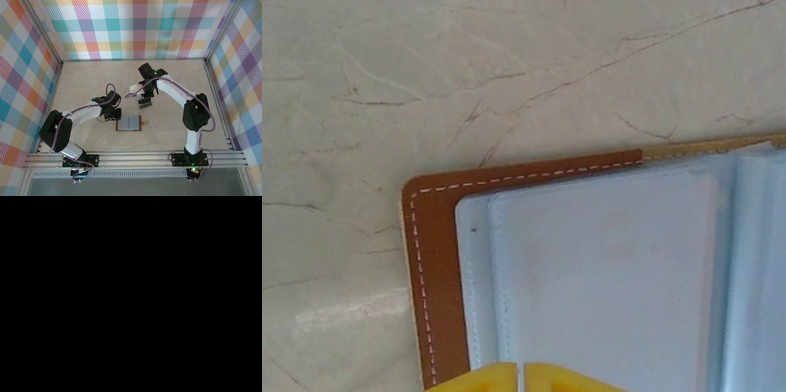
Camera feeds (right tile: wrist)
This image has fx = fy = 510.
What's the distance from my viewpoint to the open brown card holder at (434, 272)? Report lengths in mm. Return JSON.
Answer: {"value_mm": 116}
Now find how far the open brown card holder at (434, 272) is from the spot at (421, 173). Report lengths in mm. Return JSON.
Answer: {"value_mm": 23}
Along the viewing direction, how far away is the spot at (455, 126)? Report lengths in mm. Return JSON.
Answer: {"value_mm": 113}
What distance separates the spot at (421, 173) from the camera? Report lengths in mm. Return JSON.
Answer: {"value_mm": 113}
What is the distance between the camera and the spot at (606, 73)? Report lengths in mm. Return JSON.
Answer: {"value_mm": 119}
